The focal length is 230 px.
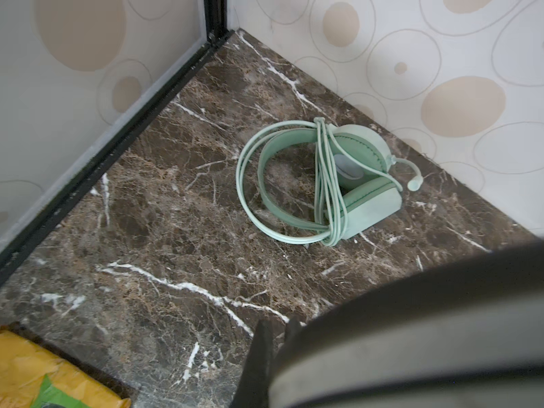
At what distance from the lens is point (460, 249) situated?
398mm

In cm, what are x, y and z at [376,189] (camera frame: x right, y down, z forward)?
(12.9, -1.6, 27.9)

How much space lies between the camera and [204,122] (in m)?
0.36

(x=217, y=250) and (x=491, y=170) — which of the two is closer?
(x=217, y=250)

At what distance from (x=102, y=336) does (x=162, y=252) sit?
10.5 centimetres

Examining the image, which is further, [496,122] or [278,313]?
[496,122]

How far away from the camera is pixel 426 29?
300 mm

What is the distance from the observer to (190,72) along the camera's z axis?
1.345ft

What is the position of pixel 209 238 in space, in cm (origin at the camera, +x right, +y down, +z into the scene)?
(-8.7, 4.5, 32.1)

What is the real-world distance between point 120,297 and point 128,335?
43 mm

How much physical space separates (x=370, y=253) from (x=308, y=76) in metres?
0.32

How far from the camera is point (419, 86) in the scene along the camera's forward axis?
357 mm

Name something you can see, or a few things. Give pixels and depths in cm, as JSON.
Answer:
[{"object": "counter", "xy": [165, 218], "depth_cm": 31.7}]

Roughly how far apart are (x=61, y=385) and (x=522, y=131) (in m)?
0.66

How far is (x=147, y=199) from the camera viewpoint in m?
0.32

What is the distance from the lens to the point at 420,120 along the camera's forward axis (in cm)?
39.8

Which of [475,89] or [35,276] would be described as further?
[475,89]

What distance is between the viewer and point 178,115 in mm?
359
